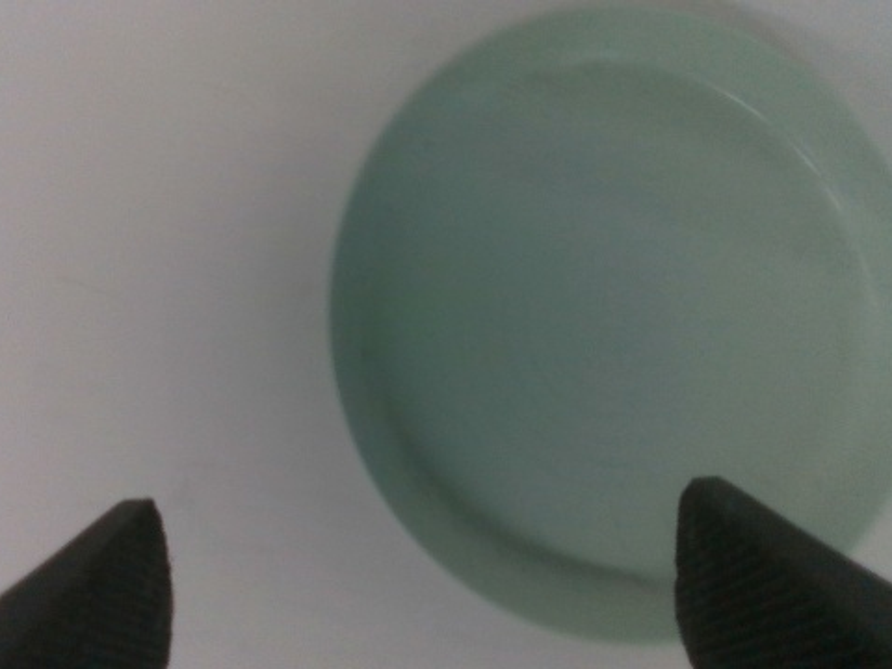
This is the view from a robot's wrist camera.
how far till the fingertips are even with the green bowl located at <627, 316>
Approx. 147 mm
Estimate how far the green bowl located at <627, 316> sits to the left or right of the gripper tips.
66 mm right
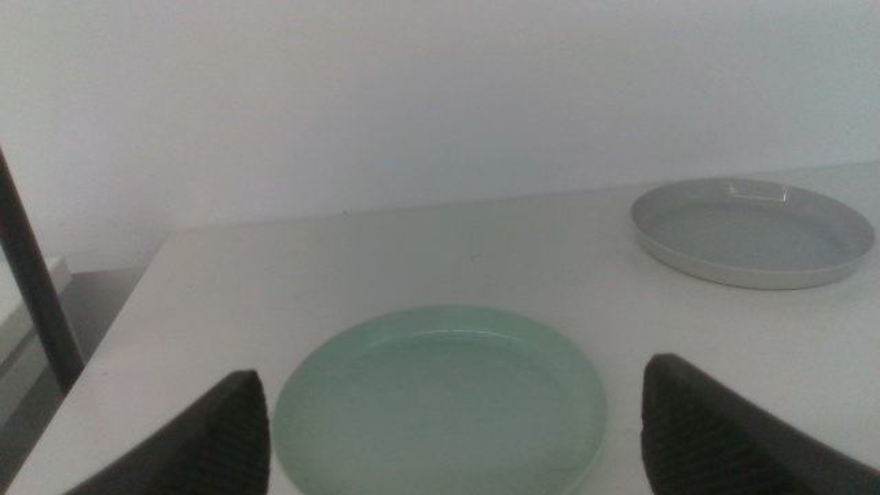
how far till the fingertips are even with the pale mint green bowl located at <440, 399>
Approx. 217 mm
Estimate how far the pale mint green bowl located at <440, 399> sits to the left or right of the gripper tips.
4 mm left
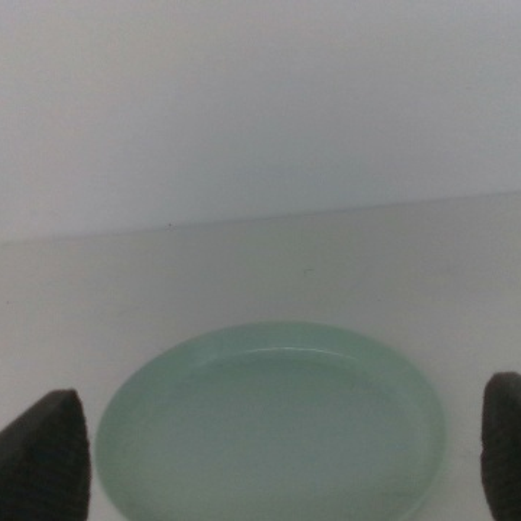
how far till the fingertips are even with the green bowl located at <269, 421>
Approx. 216 mm
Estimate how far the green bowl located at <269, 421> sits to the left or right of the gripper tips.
4 mm left
